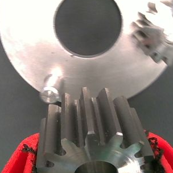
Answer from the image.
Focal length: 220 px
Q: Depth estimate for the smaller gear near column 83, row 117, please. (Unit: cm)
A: 7.9
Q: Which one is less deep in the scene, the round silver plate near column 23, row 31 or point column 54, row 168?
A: point column 54, row 168
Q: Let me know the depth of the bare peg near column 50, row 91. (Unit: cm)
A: 15.9
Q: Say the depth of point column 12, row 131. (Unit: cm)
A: 21.0
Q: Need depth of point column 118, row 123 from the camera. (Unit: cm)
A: 7.5
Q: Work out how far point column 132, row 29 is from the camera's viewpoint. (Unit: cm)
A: 16.1
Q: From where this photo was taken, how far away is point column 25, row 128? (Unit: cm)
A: 20.8
